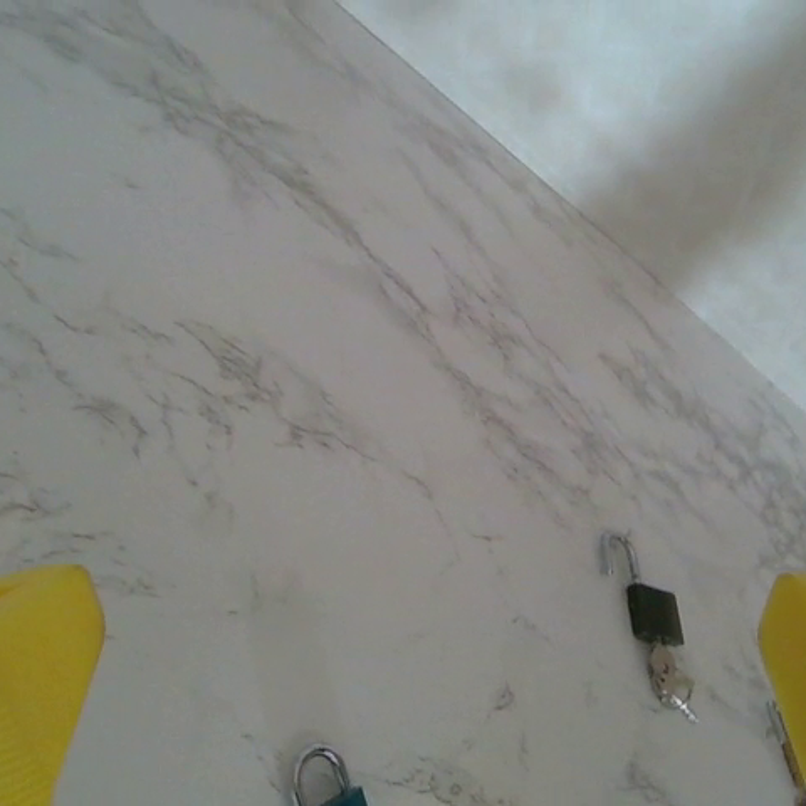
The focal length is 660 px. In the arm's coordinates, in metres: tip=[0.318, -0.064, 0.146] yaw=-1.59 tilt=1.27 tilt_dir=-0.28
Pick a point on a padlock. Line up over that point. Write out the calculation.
Padlock: pixel (652, 608)
Spot straight below the gripper: (113, 736)
Error right in the image ≈ 0.257 m
Error up in the image ≈ 0.094 m
Image right, in the arm's axes = (cos(yaw), sin(yaw)) = (cos(-1.59), sin(-1.59)) = (-0.019, -1.000)
Image up, in the arm's axes = (-sin(yaw), cos(yaw)) = (1.000, -0.019)
Move = error right × image right + error up × image up = 0.257 × (-0.019, -1.000) + 0.094 × (1.000, -0.019) = (0.089, -0.259) m
Target = tip + move = (0.318, -0.064) + (0.089, -0.259) = (0.407, -0.323) m
Length of the move = √(0.089² + (-0.259)²) = 0.274 m
Lined up before moving (within 0.02 m)? 0.274 ≥ 0.02, so no
